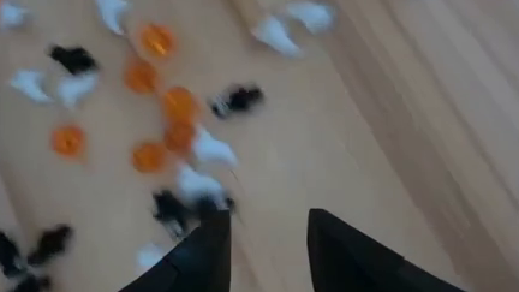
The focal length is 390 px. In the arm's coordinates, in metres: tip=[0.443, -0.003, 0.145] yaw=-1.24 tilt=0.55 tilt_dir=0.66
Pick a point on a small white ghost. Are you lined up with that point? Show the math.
Small white ghost: pixel (113, 5)
Spot straight below the gripper: (293, 222)
Error right in the image ≈ -0.127 m
Error up in the image ≈ 0.157 m
Image right, in the arm's axes = (cos(yaw), sin(yaw)) = (cos(-1.24), sin(-1.24)) = (0.325, -0.946)
Image up, in the arm's axes = (-sin(yaw), cos(yaw)) = (0.946, 0.325)
Move = error right × image right + error up × image up = -0.127 × (0.325, -0.946) + 0.157 × (0.946, 0.325) = (0.107, 0.171) m
New position = tip + move = (0.443, -0.003) + (0.107, 0.171) = (0.550, 0.168) m
Length of the move = √(0.107² + 0.171²) = 0.202 m
Lined up (within 0.02 m)? 0.202 ≥ 0.02, so no
